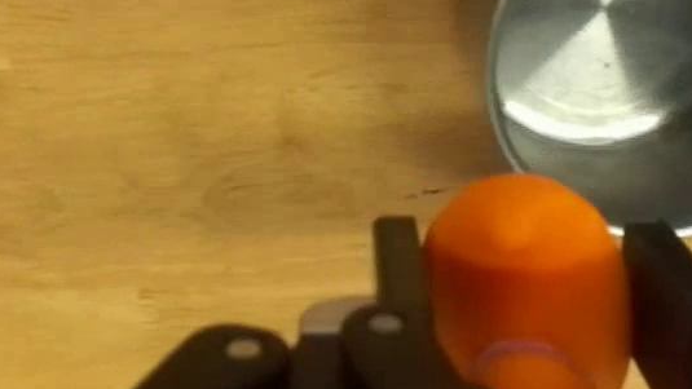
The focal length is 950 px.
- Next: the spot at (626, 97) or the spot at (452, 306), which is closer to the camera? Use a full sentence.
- From the camera's viewpoint, the closer of the spot at (626, 97) and the spot at (452, 306) is the spot at (452, 306).
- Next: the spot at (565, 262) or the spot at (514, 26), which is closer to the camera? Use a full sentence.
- From the camera's viewpoint, the closer of the spot at (565, 262) and the spot at (514, 26) is the spot at (565, 262).
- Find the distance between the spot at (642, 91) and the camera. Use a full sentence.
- In this image, the depth of the spot at (642, 91) is roughly 29.4 centimetres.
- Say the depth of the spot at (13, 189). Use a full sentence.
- From the lens, the spot at (13, 189) is about 30.4 centimetres away.
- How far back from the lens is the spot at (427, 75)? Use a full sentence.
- The spot at (427, 75) appears at a camera distance of 29.3 centimetres.
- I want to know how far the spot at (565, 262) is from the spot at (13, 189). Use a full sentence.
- Measured point to point, the spot at (565, 262) and the spot at (13, 189) are 21.0 centimetres apart.
